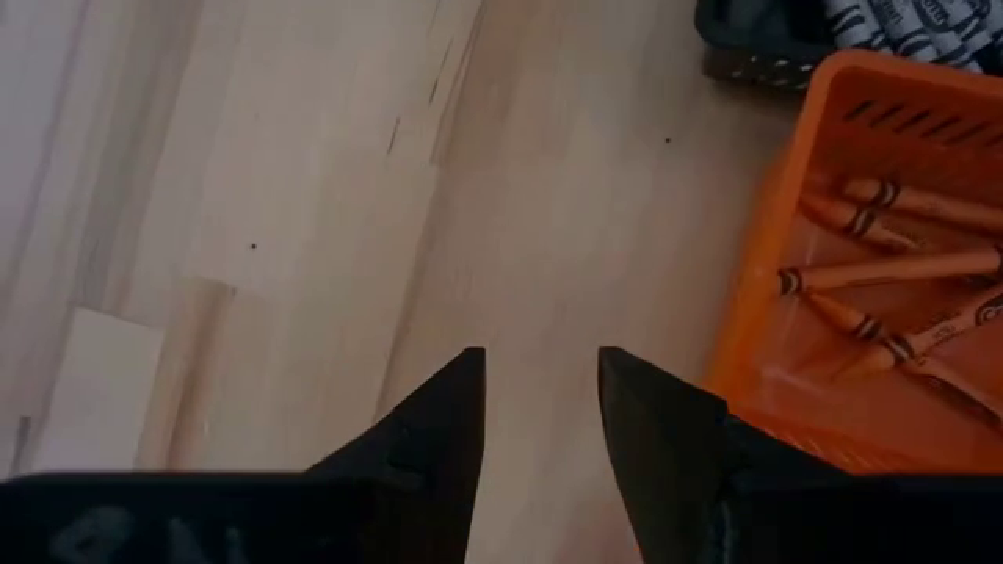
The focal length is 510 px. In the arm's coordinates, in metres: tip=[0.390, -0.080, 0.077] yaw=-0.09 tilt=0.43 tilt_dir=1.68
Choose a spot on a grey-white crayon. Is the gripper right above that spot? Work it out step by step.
Grey-white crayon: at (900, 22)
Where the gripper would land: (553, 354)
Error right in the image ≈ 0.113 m
Error up in the image ≈ 0.108 m
Image right, in the arm's axes = (cos(yaw), sin(yaw)) = (cos(-0.09), sin(-0.09)) = (0.996, -0.090)
Image up, in the arm's axes = (-sin(yaw), cos(yaw)) = (0.090, 0.996)
Move = error right × image right + error up × image up = 0.113 × (0.996, -0.090) + 0.108 × (0.090, 0.996) = (0.122, 0.097) m
Target = tip + move = (0.390, -0.080) + (0.122, 0.097) = (0.512, 0.017) m
Distance to move = √(0.122² + 0.097²) = 0.156 m
Lined up (within 0.02 m)? 0.156 ≥ 0.02, so no
